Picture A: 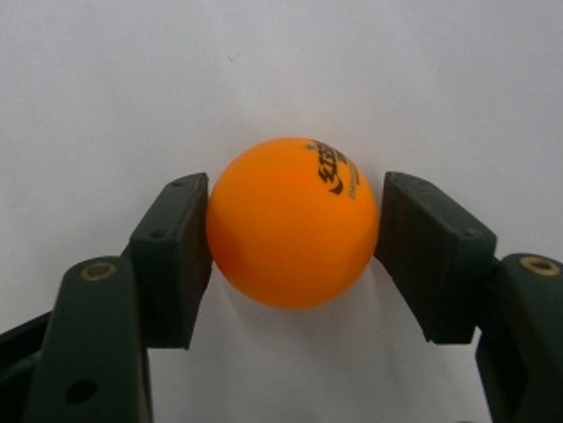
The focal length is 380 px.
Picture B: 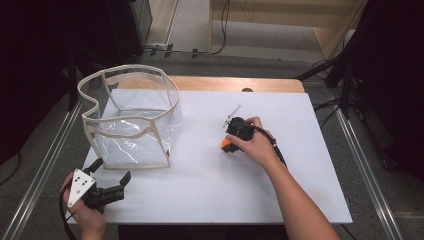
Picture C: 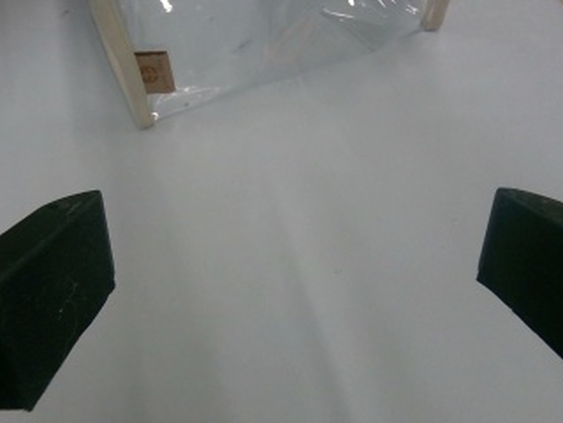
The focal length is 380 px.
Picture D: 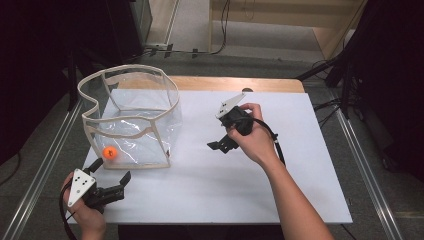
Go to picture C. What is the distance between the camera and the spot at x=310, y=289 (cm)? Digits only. 21.9
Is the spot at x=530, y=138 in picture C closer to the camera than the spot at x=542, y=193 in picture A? no
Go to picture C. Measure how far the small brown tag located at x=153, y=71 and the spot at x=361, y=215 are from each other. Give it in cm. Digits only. 14.8
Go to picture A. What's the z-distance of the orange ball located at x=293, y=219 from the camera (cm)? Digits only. 7.6
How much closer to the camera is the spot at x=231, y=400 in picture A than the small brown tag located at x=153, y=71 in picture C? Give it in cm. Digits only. 10.4
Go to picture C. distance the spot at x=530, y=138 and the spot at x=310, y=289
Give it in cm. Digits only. 18.0
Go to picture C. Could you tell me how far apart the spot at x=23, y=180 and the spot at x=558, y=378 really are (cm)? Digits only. 33.0
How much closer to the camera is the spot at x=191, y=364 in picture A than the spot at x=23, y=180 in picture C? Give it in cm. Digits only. 12.4
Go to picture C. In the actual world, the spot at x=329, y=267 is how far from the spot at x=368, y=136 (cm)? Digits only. 9.2
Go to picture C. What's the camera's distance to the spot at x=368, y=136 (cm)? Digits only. 25.5
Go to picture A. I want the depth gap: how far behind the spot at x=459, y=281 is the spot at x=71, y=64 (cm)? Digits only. 4.4
